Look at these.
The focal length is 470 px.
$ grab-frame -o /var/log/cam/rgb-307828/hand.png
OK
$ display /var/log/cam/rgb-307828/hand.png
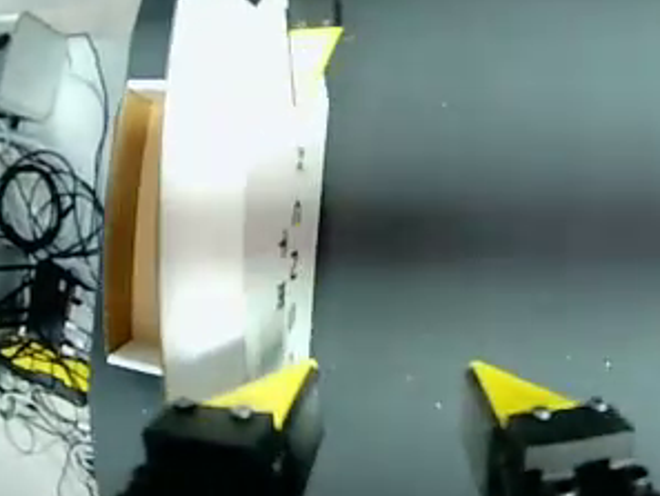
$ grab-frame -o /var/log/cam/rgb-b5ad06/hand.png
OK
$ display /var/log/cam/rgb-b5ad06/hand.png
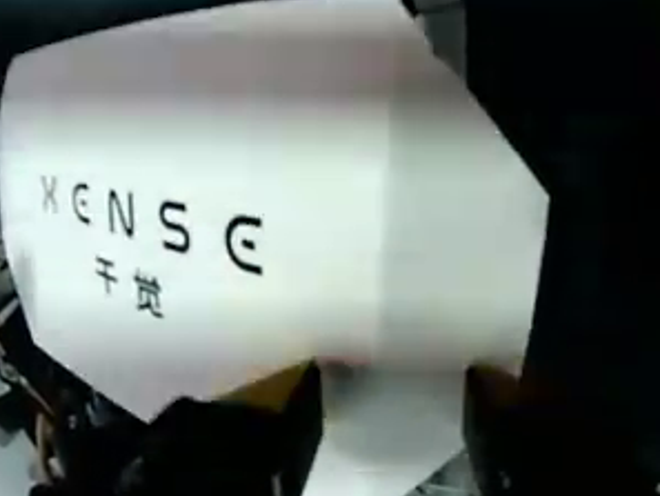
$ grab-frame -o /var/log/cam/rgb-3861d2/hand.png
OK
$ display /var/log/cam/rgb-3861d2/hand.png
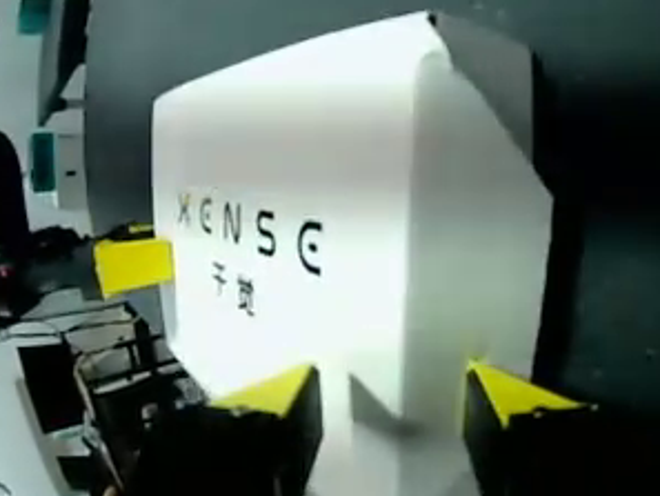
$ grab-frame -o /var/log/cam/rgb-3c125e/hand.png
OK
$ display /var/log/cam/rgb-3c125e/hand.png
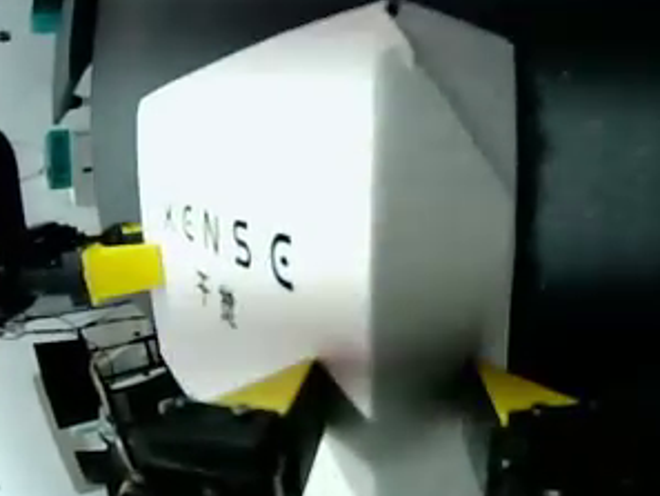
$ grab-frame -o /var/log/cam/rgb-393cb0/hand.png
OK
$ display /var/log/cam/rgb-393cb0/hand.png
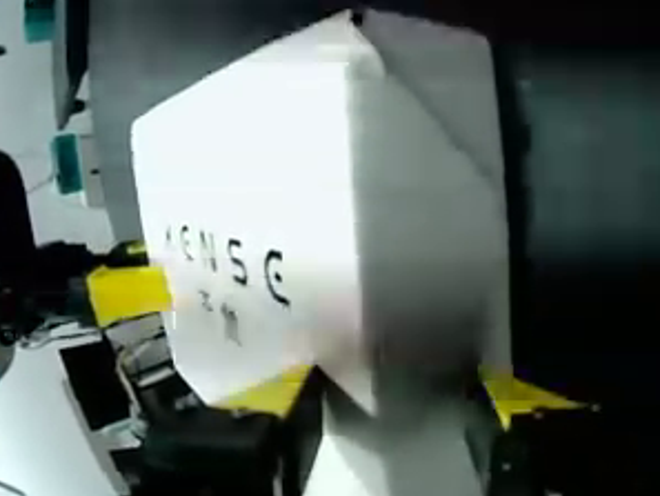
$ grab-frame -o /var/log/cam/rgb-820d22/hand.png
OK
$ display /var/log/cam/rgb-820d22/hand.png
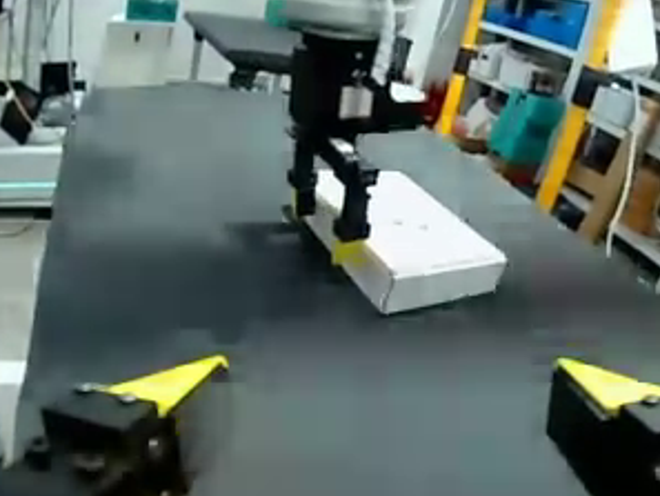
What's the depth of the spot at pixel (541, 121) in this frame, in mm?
About 2669 millimetres.
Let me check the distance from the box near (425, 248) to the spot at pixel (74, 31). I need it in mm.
It comes to 3188 millimetres.
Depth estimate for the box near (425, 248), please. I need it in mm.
424 millimetres.
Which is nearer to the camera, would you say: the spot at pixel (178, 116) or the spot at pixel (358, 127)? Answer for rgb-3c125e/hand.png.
Looks like the spot at pixel (358, 127).
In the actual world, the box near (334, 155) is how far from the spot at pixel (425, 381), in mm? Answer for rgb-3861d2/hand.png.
It's about 60 millimetres.
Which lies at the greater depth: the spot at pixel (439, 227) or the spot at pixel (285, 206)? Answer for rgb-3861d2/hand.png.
Probably the spot at pixel (285, 206).
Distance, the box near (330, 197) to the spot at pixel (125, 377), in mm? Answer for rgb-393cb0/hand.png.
Best guess: 1730 millimetres.
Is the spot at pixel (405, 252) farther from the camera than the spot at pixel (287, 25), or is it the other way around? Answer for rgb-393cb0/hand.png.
The spot at pixel (287, 25) is the more distant one.
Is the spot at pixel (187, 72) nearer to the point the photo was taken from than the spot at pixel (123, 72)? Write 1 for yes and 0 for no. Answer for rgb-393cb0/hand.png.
1
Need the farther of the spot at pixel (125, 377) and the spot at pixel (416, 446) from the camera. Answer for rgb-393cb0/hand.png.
The spot at pixel (125, 377) lies farther out.
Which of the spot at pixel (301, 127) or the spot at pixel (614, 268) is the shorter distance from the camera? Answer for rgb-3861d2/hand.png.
Should be the spot at pixel (614, 268).
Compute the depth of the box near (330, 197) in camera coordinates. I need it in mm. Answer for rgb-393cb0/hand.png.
93 millimetres from the camera.
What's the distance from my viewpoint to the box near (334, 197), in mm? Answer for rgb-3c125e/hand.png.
About 96 millimetres.
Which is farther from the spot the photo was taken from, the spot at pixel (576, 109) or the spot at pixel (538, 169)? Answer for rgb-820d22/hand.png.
That's the spot at pixel (538, 169).
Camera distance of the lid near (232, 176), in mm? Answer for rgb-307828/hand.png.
The camera is 155 millimetres from the lid near (232, 176).
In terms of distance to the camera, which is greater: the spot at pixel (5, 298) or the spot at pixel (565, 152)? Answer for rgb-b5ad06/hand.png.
The spot at pixel (5, 298), it's more distant.
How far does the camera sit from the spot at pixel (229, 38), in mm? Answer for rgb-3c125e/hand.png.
The camera is 223 millimetres from the spot at pixel (229, 38).
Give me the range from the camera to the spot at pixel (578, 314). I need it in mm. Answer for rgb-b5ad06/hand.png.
Depth: 142 millimetres.
